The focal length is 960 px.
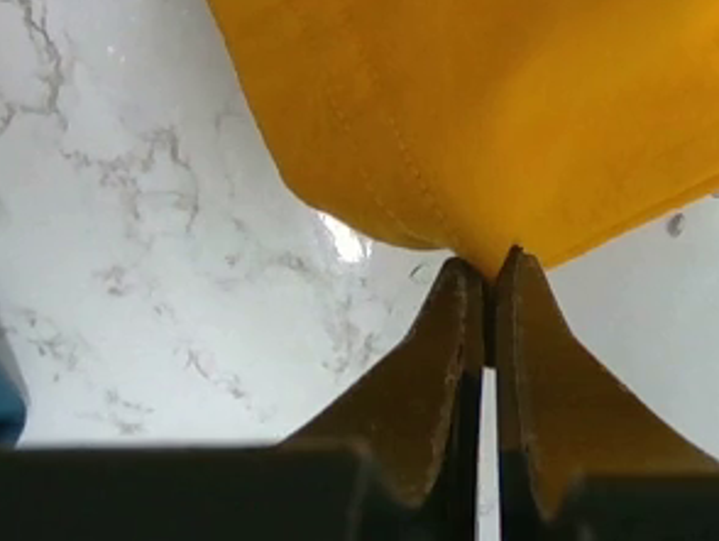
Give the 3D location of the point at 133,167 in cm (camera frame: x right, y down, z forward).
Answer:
(-4.1, -2.0, 18.4)

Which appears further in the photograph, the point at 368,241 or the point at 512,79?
the point at 368,241

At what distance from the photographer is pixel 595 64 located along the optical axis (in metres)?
0.165

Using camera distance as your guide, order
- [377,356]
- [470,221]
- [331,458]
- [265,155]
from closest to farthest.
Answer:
1. [331,458]
2. [470,221]
3. [265,155]
4. [377,356]

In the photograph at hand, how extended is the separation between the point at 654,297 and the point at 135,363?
10.9cm

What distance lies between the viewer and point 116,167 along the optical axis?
184 millimetres

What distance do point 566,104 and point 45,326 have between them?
11.1 cm

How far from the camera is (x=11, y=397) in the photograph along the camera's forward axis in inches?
7.97

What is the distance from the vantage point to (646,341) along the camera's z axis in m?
0.209

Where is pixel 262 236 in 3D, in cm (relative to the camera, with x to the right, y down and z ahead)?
(-1.8, -0.7, 19.2)

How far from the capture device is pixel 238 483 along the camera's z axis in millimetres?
35

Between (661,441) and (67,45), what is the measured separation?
13.2 centimetres

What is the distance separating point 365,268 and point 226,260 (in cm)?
2.7

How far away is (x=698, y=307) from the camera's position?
20.5 centimetres

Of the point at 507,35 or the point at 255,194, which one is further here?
the point at 255,194

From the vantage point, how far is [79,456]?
3.7 centimetres

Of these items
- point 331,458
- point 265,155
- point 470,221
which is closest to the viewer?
point 331,458

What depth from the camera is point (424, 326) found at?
0.113 m

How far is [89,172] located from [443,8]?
7.2 centimetres

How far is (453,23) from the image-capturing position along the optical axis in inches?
6.44

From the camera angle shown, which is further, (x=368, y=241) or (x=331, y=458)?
(x=368, y=241)

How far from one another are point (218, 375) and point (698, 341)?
0.104 metres

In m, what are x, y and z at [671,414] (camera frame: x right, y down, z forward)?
(0.072, 0.034, 0.220)
